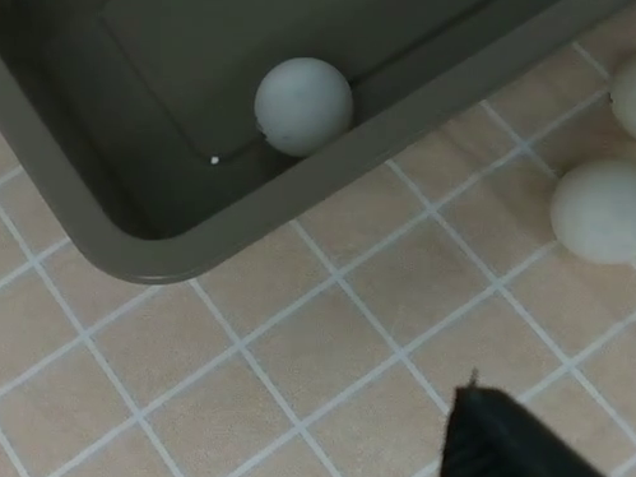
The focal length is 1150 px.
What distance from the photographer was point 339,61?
500mm

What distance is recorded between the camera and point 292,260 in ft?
1.53

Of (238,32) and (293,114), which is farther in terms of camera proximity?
(238,32)

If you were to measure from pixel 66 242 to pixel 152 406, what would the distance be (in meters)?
0.08

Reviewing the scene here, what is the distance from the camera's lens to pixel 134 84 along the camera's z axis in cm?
49.6

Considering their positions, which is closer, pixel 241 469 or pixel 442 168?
pixel 241 469

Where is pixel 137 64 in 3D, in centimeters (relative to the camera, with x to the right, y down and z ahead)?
(-8.0, -7.7, 50.0)

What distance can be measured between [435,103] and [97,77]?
0.572ft

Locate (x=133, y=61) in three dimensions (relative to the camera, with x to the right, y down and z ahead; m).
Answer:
(-0.081, -0.078, 0.501)

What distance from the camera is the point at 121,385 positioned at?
17.61 inches

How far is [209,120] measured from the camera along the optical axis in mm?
489

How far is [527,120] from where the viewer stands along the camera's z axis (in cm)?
49.2

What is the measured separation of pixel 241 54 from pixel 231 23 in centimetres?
1.7

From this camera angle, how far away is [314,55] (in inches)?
19.75

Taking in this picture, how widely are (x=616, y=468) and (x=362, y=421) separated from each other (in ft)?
0.30

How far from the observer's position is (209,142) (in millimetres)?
485

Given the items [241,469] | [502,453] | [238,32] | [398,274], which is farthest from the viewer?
[238,32]

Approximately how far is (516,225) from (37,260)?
195 millimetres

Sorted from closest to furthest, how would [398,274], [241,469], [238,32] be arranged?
[241,469] → [398,274] → [238,32]

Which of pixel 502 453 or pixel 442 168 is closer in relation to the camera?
pixel 502 453

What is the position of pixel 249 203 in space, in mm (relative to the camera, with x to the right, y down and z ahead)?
(-23, -12, 379)

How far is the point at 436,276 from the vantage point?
0.47 meters

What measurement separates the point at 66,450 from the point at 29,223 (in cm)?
9.8
